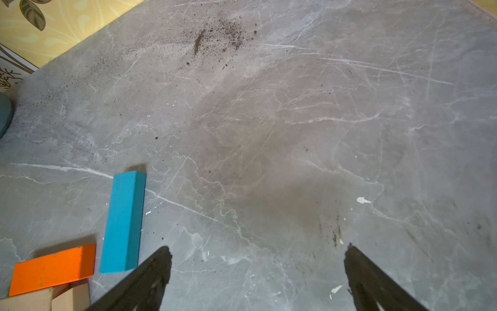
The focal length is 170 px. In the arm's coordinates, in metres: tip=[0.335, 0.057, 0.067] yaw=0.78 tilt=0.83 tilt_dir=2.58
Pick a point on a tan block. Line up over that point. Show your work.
Tan block: pixel (73, 300)
Going straight down, the gripper lands at: (272, 243)
Offset right in the image: about -0.193 m
Offset up in the image: about -0.052 m
Image right, in the arm's axes = (cos(yaw), sin(yaw)) = (cos(0.78), sin(0.78)) = (0.711, 0.703)
Image up, in the arm's axes = (-sin(yaw), cos(yaw)) = (-0.703, 0.711)
Move = offset right * image right + offset up * image up = -0.193 * (0.711, 0.703) + (-0.052) * (-0.703, 0.711) = (-0.101, -0.173) m
New position = tip + move = (0.335, 0.057) + (-0.101, -0.173) = (0.234, -0.116) m
Distance to move = sqrt((-0.101)^2 + (-0.173)^2) = 0.200 m
Already lined up (within 0.02 m)? 0.200 >= 0.02, so no
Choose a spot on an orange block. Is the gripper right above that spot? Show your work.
Orange block: pixel (64, 267)
Going straight down, the gripper lands at: (272, 243)
Offset right in the image: about -0.213 m
Offset up in the image: about -0.026 m
Image right, in the arm's axes = (cos(yaw), sin(yaw)) = (cos(0.78), sin(0.78)) = (0.711, 0.703)
Image up, in the arm's axes = (-sin(yaw), cos(yaw)) = (-0.703, 0.711)
Move = offset right * image right + offset up * image up = -0.213 * (0.711, 0.703) + (-0.026) * (-0.703, 0.711) = (-0.133, -0.168) m
New position = tip + move = (0.335, 0.057) + (-0.133, -0.168) = (0.202, -0.111) m
Distance to move = sqrt((-0.133)^2 + (-0.168)^2) = 0.214 m
Lined up (within 0.02 m)? 0.214 >= 0.02, so no
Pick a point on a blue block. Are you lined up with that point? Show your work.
Blue block: pixel (123, 228)
Going straight down, the gripper lands at: (272, 243)
Offset right in the image: about -0.146 m
Offset up in the image: about 0.010 m
Image right, in the arm's axes = (cos(yaw), sin(yaw)) = (cos(0.78), sin(0.78)) = (0.711, 0.703)
Image up, in the arm's axes = (-sin(yaw), cos(yaw)) = (-0.703, 0.711)
Move = offset right * image right + offset up * image up = -0.146 * (0.711, 0.703) + 0.010 * (-0.703, 0.711) = (-0.111, -0.096) m
New position = tip + move = (0.335, 0.057) + (-0.111, -0.096) = (0.224, -0.039) m
Distance to move = sqrt((-0.111)^2 + (-0.096)^2) = 0.147 m
Lined up (within 0.02 m)? 0.147 >= 0.02, so no
